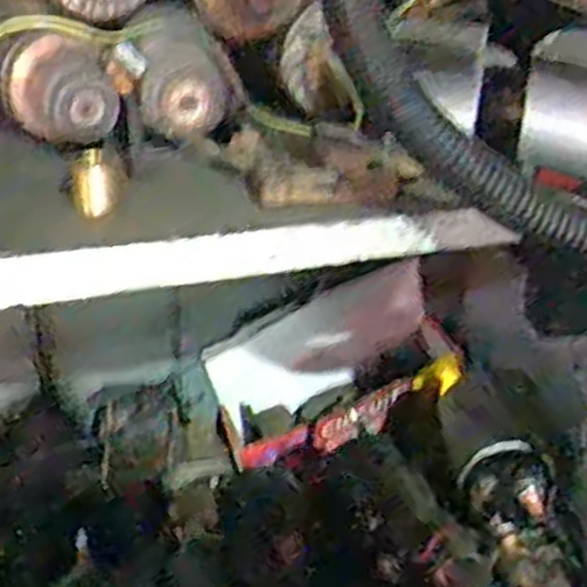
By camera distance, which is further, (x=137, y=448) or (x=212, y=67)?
(x=137, y=448)

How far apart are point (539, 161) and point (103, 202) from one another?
17.3 centimetres

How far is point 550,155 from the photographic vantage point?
1.141 feet

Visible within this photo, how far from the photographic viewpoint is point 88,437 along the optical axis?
62.0cm

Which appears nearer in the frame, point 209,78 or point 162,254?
point 162,254

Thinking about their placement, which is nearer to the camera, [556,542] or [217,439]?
[556,542]

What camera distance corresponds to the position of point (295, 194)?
327 millimetres

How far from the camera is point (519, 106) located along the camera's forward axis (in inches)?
13.48

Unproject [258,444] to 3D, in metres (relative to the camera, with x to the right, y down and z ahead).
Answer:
(-0.025, 0.108, 0.646)

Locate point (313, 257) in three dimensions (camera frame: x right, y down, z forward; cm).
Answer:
(0.7, -1.3, 32.3)

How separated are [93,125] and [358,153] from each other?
10.9 cm

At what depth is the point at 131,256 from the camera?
30.0 centimetres

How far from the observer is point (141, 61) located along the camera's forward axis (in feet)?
1.180

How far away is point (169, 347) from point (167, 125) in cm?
30.3

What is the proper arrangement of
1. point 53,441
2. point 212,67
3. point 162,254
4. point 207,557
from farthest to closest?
1. point 53,441
2. point 207,557
3. point 212,67
4. point 162,254

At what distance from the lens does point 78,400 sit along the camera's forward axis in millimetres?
622

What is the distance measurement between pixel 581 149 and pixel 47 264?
20.4 cm

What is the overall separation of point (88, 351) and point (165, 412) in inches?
2.71

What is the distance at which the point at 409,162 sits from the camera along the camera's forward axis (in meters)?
0.326

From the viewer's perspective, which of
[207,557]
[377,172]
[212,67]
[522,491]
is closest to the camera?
[377,172]

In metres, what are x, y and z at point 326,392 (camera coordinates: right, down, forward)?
(0.026, 0.078, 0.706)

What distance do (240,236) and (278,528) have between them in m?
0.275

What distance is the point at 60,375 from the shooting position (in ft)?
2.041
